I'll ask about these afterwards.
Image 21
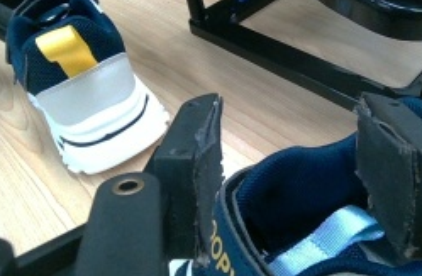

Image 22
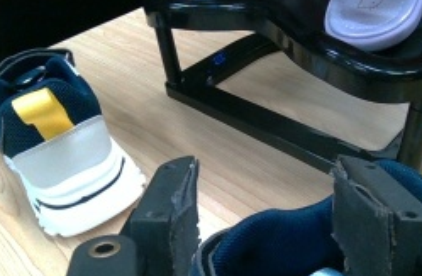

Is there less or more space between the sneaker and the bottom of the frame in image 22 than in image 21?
less
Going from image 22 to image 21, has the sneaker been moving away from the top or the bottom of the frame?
the bottom
